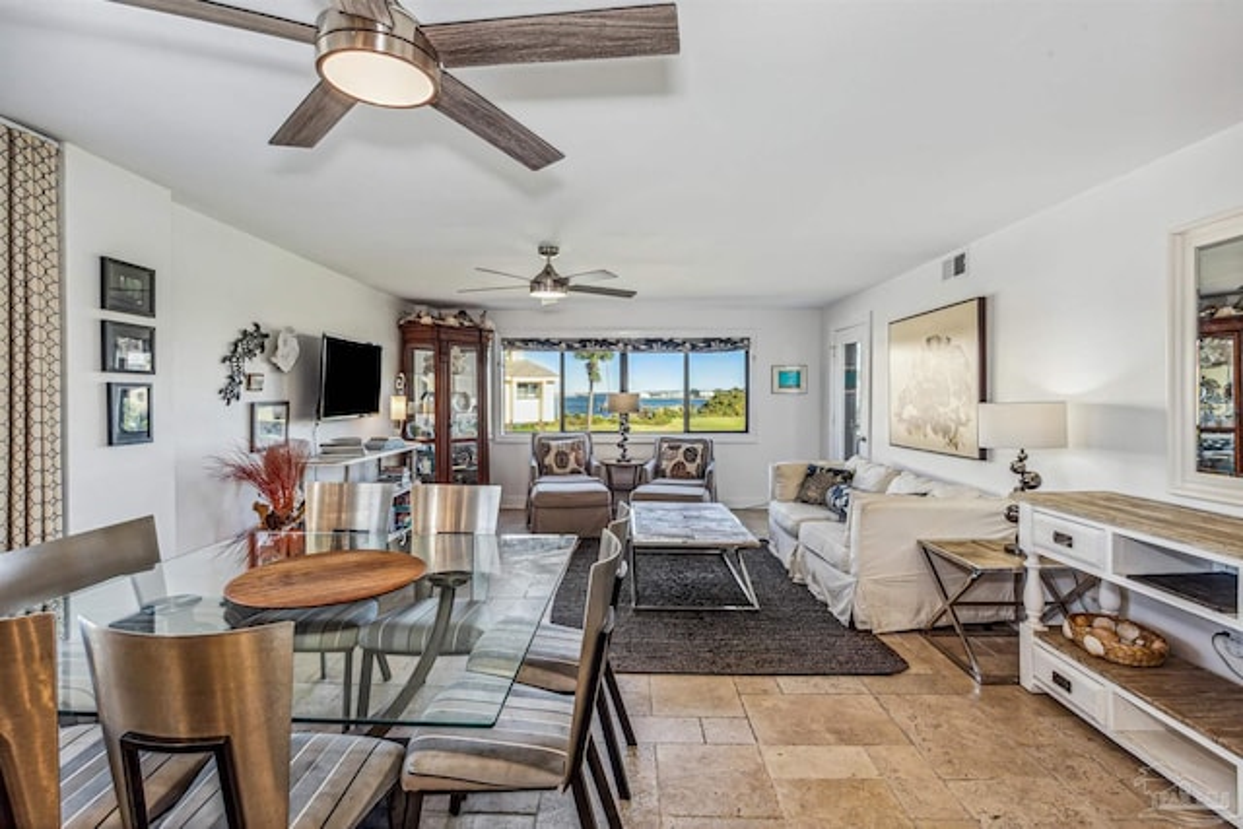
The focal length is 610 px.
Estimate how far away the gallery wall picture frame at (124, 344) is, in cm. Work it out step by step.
Edge pixels: (101, 347), (154, 347)
True span ≈ 25.5 cm
Apparent span = 154 - 101 = 53 px
Distance from the camera = focal length * true span / apparent span = 610 * 25.5 / 53 = 293.5 cm
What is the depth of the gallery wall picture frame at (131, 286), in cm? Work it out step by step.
Edge pixels: (128, 262), (128, 314)
True span ≈ 24.4 cm
Apparent span = 314 - 262 = 52 px
Distance from the camera = focal length * true span / apparent span = 610 * 24.4 / 52 = 286.2 cm
